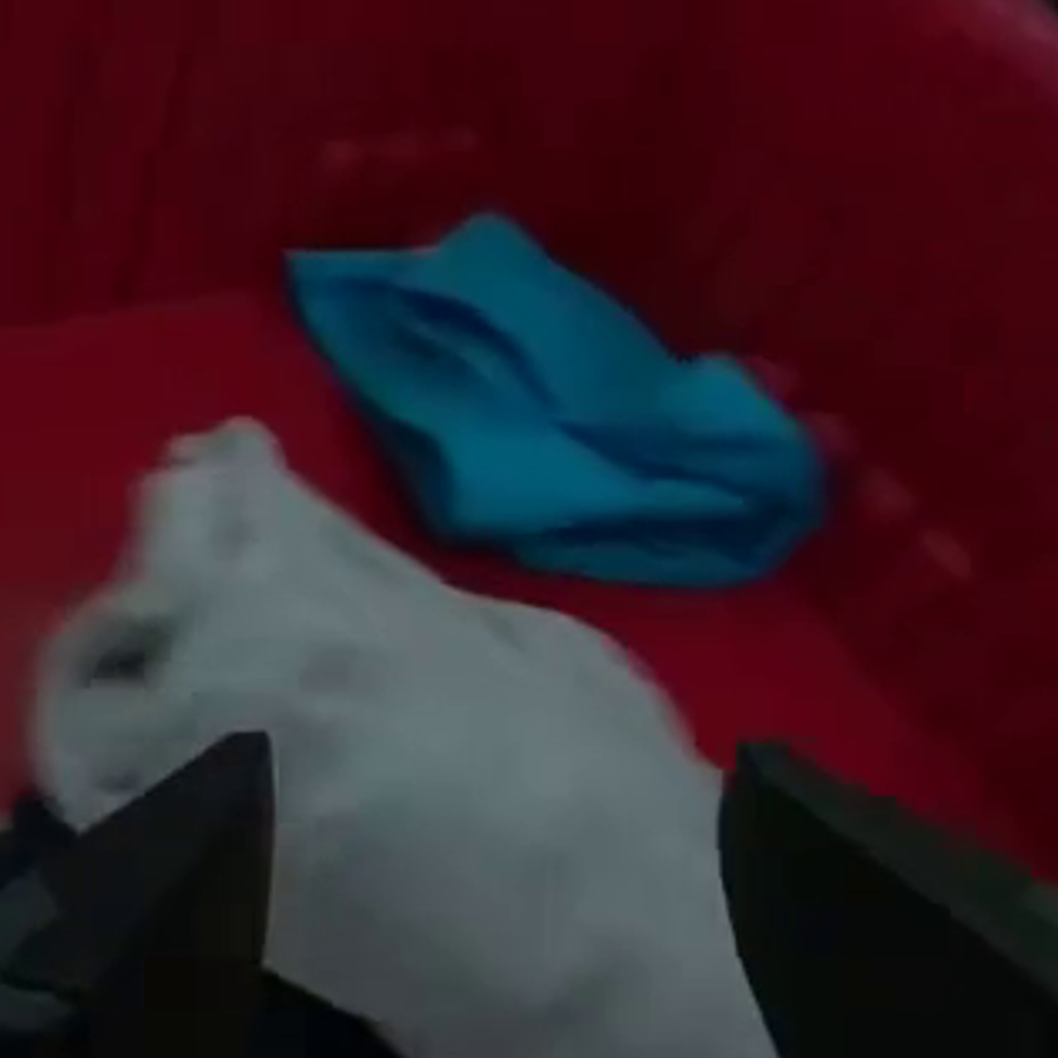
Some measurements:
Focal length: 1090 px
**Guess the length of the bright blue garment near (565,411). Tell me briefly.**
close to 22.1 centimeters

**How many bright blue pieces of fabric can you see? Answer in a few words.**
Just one

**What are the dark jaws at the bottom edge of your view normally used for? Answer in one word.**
Gripping

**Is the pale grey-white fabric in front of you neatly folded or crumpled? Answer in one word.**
Crumpled

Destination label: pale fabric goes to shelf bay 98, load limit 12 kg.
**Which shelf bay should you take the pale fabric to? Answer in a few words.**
Shelf bay 98

